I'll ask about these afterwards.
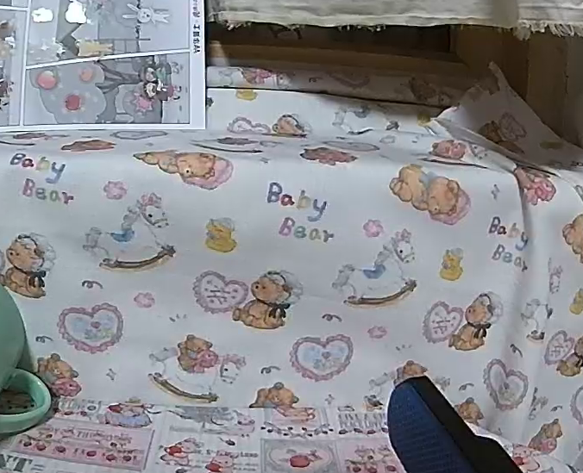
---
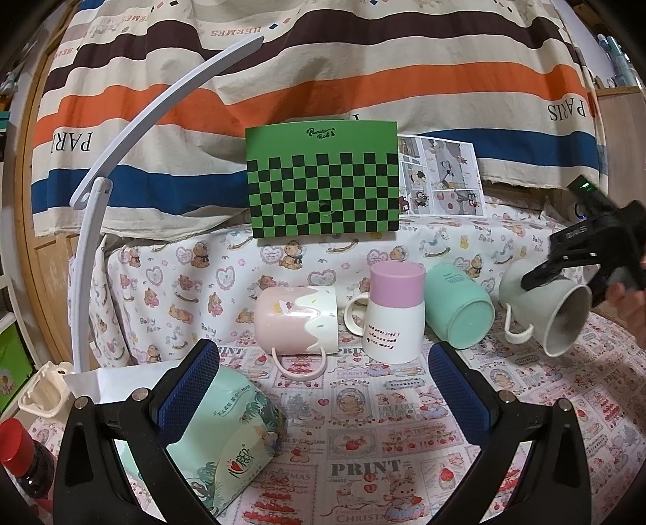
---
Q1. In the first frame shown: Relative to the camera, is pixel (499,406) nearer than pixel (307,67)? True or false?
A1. True

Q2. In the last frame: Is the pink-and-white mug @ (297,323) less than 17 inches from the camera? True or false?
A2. True

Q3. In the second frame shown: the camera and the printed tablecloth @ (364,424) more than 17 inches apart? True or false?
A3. False

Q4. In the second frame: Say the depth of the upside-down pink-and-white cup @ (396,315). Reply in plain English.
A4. It's roughly 10.2 inches from the lens.

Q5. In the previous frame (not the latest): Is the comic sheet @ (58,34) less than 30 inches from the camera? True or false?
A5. True

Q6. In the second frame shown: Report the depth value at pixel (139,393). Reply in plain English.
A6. Pixel (139,393) sits about 2.5 inches away.

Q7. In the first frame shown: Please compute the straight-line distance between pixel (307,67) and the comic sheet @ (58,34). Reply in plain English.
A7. 7.2 inches or so.

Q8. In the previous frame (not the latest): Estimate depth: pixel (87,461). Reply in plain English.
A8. Around 9.5 inches.

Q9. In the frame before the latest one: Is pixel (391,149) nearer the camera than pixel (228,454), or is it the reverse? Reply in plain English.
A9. Pixel (228,454) is closest.

